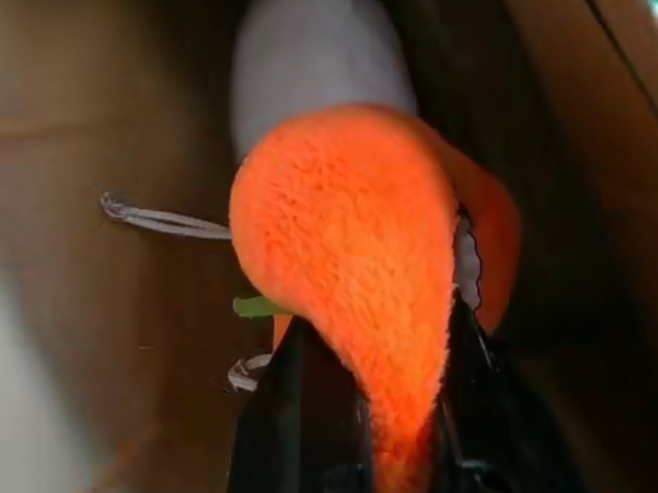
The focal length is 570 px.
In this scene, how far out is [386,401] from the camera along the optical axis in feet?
0.22

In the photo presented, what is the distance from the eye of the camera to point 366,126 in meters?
0.08

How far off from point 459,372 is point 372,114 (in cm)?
3.9

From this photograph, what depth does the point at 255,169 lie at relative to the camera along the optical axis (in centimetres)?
8.0

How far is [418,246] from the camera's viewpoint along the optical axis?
2.77 inches

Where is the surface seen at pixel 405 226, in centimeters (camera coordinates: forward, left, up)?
(7.1, -0.9, 0.3)

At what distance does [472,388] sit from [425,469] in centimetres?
1.1

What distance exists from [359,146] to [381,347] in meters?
0.03

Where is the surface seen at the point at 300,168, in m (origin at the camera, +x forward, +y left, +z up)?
(0.076, 0.004, 0.010)

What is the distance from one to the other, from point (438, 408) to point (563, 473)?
0.01 m

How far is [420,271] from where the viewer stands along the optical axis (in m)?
0.07

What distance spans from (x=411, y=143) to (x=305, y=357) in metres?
0.03

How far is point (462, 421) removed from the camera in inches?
2.46

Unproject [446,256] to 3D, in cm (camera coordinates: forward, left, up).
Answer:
(7.4, -1.5, -0.1)

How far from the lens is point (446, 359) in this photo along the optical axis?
0.222 ft

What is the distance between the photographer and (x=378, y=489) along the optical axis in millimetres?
66

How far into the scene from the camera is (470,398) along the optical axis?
0.06m
